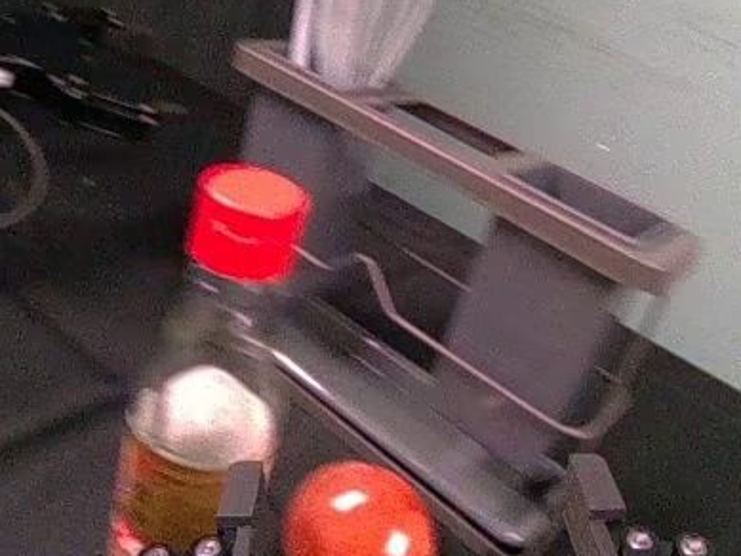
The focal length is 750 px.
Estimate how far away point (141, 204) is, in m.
0.54
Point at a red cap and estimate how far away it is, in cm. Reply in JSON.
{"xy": [248, 210], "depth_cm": 20.0}
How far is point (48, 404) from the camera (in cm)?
35.4
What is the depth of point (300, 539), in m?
0.30
